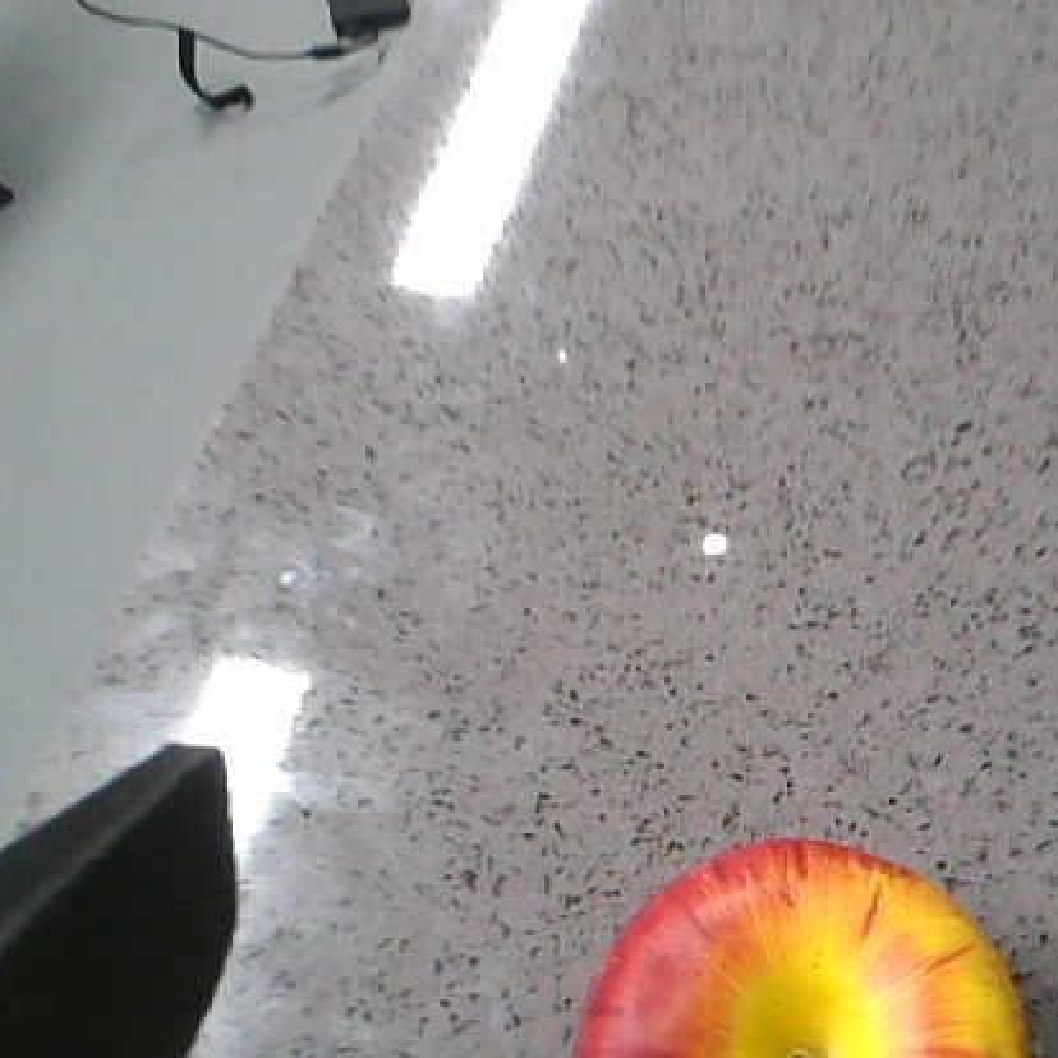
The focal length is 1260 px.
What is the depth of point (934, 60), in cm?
37.4
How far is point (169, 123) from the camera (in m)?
1.580
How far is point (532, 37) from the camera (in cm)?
38.3
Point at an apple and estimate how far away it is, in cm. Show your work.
Position in the image: (801, 1028)
Edges: (583, 1009), (1023, 1009)
Apparent size = 1023 - 583 = 440 px
Physical size ≈ 6.5 cm
Distance = focal length · physical size / apparent size = 1260 · 6.5 / 440 = 18.6 cm
